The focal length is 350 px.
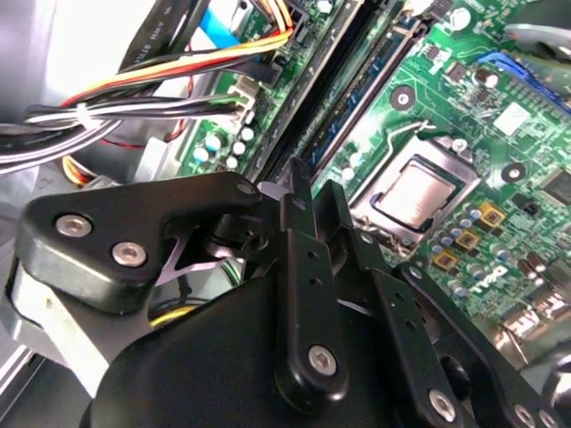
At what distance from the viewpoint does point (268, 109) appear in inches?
6.85

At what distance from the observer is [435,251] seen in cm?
20.8

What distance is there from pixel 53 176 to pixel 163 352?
0.501 feet

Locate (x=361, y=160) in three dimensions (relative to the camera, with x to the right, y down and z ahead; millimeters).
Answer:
(40, -27, 185)

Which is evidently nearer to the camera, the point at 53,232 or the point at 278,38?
the point at 53,232

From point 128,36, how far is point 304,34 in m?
0.09

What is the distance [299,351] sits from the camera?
0.07 meters

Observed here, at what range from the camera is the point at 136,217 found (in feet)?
0.27

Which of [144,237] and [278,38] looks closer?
[144,237]

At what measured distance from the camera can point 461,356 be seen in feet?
0.33

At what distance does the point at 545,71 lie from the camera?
0.423 feet

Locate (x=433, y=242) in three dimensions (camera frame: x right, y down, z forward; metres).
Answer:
(0.088, 0.019, 0.209)

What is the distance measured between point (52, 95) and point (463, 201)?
23.6 centimetres

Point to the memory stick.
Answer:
(360,98)

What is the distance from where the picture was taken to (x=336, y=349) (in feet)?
0.23

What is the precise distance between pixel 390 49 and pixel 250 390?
131 mm

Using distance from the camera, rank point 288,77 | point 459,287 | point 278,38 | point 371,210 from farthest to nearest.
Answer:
1. point 459,287
2. point 371,210
3. point 288,77
4. point 278,38

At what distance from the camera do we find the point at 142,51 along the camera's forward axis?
11.8cm
